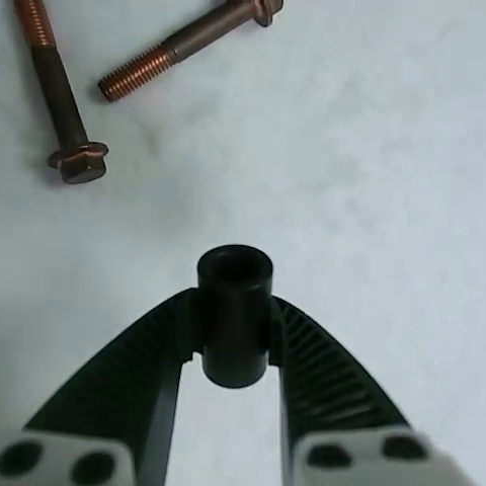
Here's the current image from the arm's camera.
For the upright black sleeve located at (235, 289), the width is 0.8 in.
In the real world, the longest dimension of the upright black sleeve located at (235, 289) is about 1.6 in.
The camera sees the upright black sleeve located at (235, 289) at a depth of 4.4 in.
